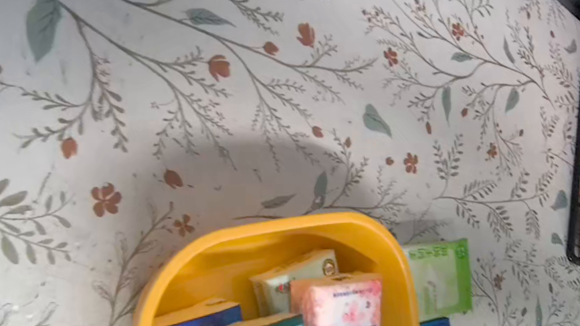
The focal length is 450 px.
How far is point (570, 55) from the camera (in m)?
0.49
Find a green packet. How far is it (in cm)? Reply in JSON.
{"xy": [437, 260], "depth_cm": 32.8}
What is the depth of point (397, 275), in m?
0.26
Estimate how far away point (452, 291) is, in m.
0.34
